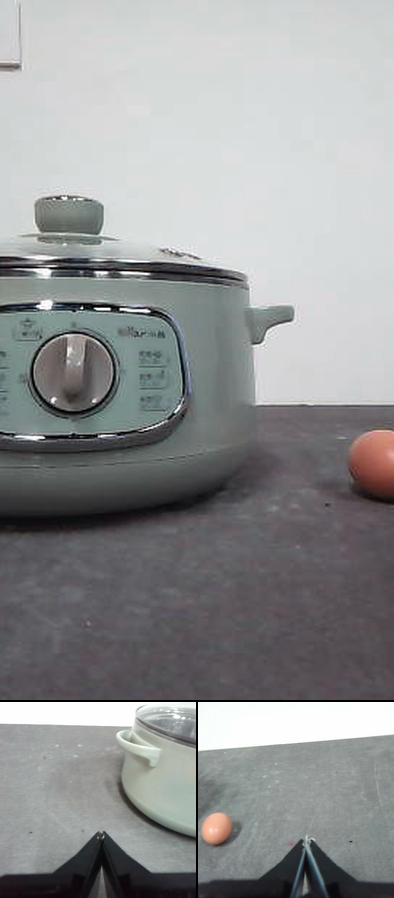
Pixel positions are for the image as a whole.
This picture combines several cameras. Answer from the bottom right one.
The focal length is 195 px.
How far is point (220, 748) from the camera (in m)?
0.74
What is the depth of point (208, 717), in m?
0.68
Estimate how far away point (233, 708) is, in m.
0.66
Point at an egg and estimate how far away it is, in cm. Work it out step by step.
Position in the image: (216, 827)
Edges: (211, 843), (221, 813)
Size in the image = sqrt((221 - 211)^2 + (843 - 813)^2) = 32 px
Real size ≈ 5.1 cm
Distance = focal length * real size / size in the image = 195 * 5.1 / 32 = 31.1 cm
